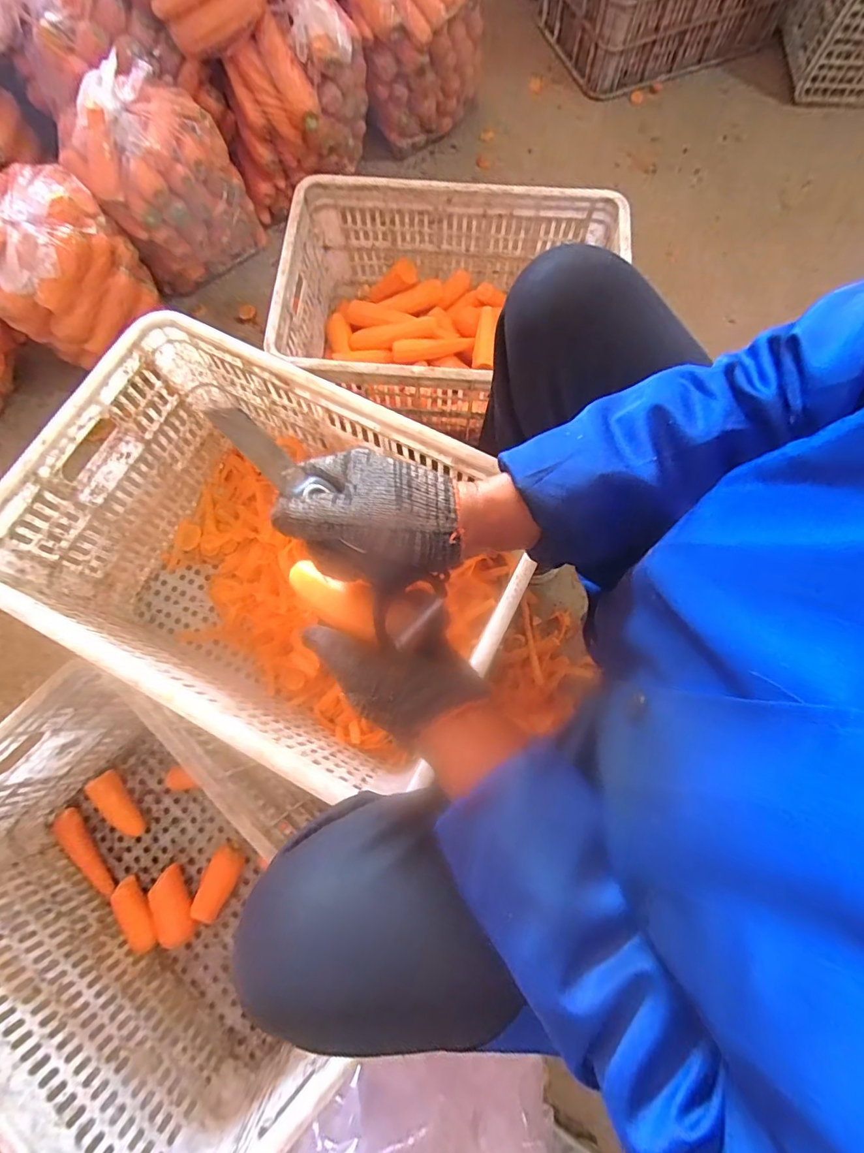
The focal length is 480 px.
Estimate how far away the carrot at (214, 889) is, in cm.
70.1
